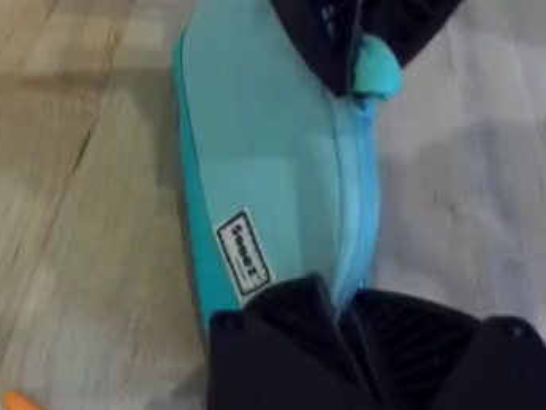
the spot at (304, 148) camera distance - 22 centimeters
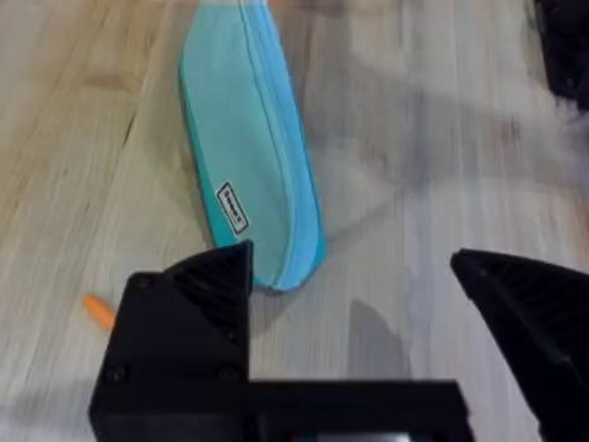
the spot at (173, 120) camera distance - 36 centimeters
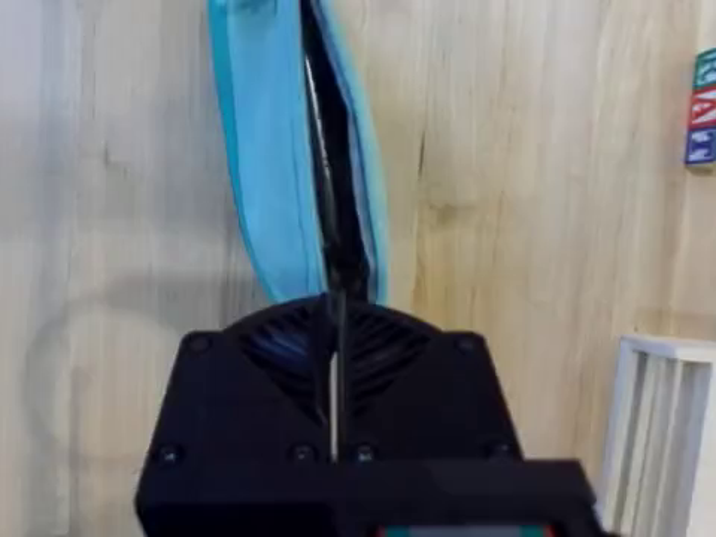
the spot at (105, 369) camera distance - 34 centimeters
